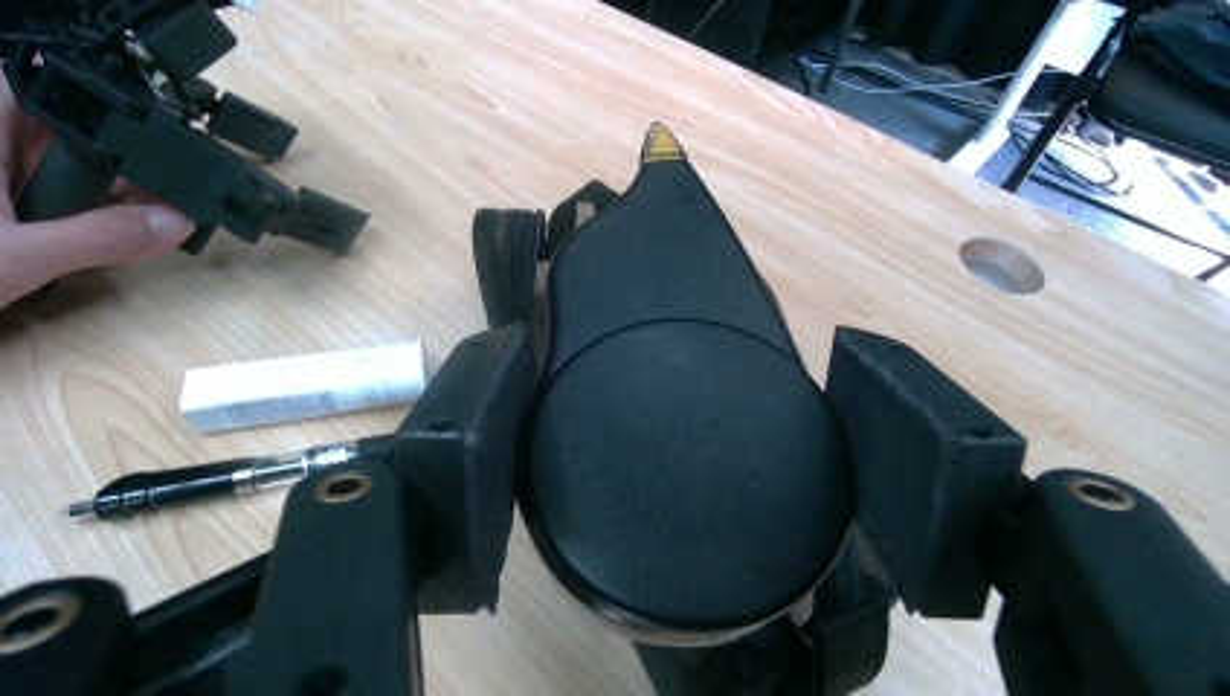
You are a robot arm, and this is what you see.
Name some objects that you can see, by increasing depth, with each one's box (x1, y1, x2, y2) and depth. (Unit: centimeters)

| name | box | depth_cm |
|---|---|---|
| black pen | [67, 435, 395, 519] | 21.7 |
| small white box | [180, 339, 426, 432] | 23.8 |
| black chair | [1001, 0, 1230, 191] | 101.6 |

